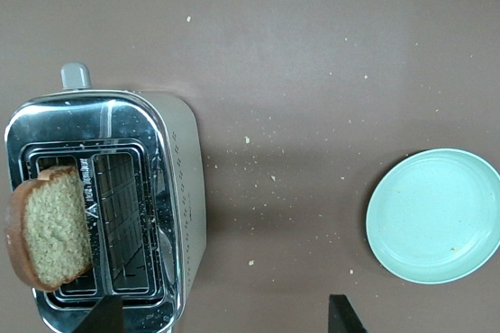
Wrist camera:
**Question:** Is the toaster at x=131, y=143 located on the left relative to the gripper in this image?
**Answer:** Yes.

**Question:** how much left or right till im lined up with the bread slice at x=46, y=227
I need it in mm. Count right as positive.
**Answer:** -165

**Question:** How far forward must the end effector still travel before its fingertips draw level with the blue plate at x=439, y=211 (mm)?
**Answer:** 337

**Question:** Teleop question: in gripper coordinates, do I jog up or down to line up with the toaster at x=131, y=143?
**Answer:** up

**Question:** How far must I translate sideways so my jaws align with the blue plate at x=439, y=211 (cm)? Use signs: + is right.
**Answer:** +28.5

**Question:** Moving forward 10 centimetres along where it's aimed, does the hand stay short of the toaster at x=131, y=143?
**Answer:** Yes.

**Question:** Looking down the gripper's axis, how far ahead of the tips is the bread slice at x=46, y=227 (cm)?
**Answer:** 13.6

